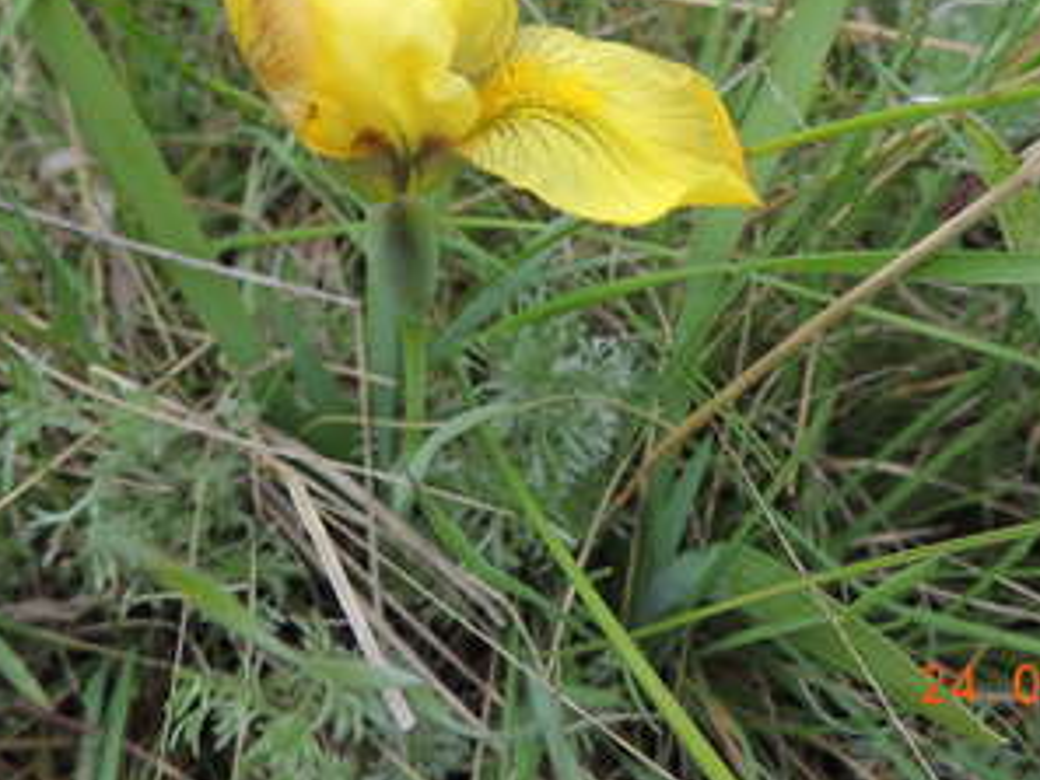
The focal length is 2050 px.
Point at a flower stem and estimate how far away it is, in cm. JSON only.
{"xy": [400, 309], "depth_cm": 21.2}
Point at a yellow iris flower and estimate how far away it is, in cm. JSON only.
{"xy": [463, 54], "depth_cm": 19.9}
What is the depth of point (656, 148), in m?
0.193
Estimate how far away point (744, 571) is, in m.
0.223
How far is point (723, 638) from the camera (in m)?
0.233
